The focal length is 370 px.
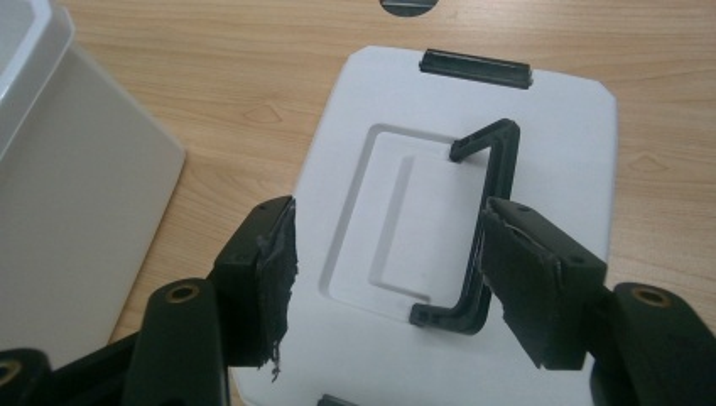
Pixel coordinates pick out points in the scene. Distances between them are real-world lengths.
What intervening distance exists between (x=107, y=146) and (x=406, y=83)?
17.8 cm

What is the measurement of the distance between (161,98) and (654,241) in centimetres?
35.6

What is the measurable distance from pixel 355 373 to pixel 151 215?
16.6cm

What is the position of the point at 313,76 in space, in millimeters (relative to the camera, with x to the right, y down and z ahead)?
(-34, -96, 282)

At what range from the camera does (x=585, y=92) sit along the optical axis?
22.0 cm

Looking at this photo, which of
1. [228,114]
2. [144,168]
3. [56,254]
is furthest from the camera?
[228,114]

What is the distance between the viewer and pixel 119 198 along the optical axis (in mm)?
214

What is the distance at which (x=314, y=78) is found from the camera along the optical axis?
28.1 centimetres

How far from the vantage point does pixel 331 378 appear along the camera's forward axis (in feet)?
0.602

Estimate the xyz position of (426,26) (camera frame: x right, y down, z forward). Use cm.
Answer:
(5.4, -13.7, 28.5)

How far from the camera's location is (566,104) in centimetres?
21.9

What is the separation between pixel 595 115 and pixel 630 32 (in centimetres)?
10.1

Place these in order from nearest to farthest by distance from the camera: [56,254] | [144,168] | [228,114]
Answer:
[56,254] → [144,168] → [228,114]

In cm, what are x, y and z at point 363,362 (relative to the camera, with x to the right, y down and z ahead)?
(0.3, 8.0, 18.4)

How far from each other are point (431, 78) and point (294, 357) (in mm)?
185

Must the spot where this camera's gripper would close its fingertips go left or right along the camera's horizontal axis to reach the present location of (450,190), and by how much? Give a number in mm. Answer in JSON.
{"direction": "right", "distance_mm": 44}

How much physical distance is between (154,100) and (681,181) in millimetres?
373

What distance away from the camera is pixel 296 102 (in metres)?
0.276

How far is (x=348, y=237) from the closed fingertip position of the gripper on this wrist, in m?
0.101

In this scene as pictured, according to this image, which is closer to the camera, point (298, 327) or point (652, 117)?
point (298, 327)

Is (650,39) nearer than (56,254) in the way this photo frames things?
No

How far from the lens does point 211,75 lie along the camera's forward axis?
295 millimetres

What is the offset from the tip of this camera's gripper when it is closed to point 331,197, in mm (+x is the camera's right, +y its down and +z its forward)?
(-24, -10, 104)

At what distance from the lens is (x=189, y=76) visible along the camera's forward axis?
0.974 feet

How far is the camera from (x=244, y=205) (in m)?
0.253

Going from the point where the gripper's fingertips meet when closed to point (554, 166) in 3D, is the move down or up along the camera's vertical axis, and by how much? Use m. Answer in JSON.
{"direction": "up", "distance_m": 0.027}

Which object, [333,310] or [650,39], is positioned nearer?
[333,310]
